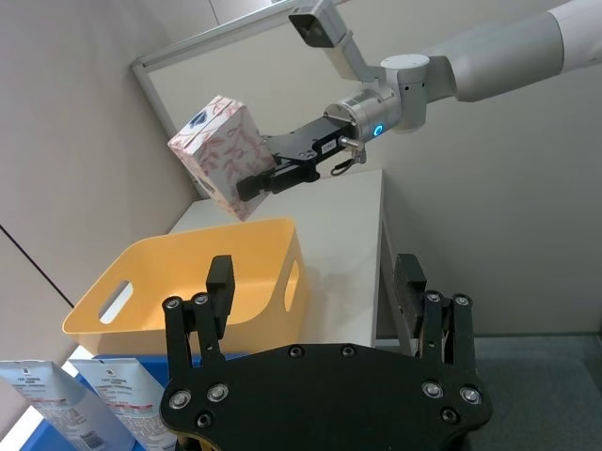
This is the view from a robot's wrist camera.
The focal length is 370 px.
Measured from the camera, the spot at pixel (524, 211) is 0.920 metres away.
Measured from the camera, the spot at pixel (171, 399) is 0.114 metres away.
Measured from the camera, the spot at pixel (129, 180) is 0.830 metres away.
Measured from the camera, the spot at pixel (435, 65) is 0.417 metres away.
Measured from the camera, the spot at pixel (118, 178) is 0.799 metres away.
